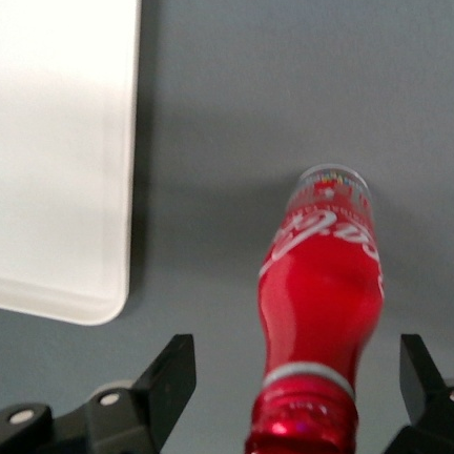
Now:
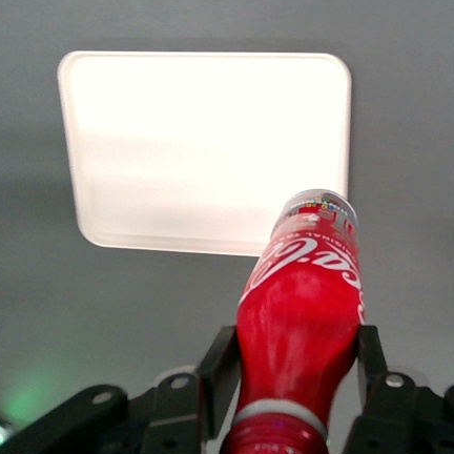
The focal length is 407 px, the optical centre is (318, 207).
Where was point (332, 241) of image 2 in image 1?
moved
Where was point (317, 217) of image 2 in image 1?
moved
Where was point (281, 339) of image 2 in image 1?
moved
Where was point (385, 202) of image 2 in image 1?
[215, 241]
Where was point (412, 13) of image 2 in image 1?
out of view
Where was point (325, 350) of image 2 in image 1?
moved
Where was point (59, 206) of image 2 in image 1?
out of view
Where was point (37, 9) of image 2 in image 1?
out of view
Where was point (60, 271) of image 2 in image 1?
out of view
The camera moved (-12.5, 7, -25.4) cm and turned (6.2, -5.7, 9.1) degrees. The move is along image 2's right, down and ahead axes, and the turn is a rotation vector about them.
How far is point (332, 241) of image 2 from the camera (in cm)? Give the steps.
In image 1: it moved, so can't triangulate
Estimated depth ≈ 18.0 cm
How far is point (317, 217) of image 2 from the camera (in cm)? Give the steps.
In image 1: it moved, so can't triangulate
Estimated depth ≈ 20.7 cm
